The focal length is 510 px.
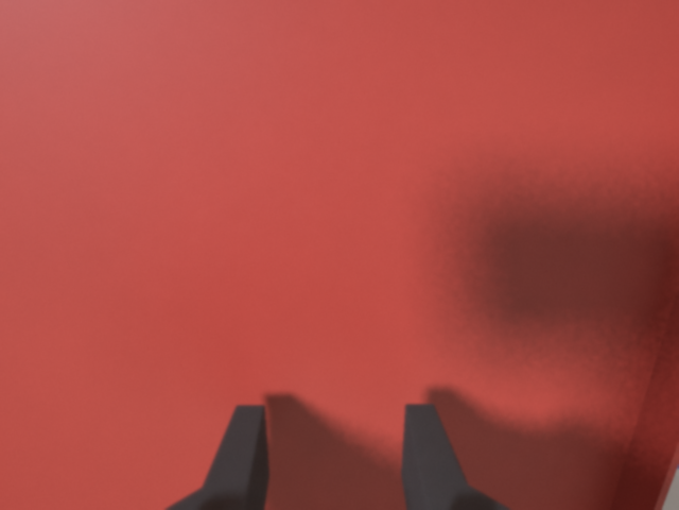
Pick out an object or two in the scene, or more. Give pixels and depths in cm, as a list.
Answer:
- tray [338, 247]: 9.8 cm

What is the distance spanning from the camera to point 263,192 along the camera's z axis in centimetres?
9.2

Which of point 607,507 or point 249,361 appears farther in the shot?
point 607,507

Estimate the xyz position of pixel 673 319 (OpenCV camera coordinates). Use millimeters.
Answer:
(77, 15, 118)

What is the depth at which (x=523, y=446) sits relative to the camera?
130 mm

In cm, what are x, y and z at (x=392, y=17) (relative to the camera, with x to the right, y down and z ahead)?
(0.8, -3.8, 8.2)

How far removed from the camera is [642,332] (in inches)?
4.72

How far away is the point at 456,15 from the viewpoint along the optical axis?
84 mm

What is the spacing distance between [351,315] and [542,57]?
0.059 meters

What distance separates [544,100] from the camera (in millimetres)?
92

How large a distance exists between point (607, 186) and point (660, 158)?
0.011 metres

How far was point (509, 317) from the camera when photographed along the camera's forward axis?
0.112 meters

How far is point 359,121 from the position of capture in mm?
89

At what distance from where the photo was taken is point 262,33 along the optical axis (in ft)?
0.264

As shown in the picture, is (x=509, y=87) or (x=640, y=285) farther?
(x=640, y=285)

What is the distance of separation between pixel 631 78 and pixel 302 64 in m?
0.060

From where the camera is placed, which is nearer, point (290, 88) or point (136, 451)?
point (290, 88)
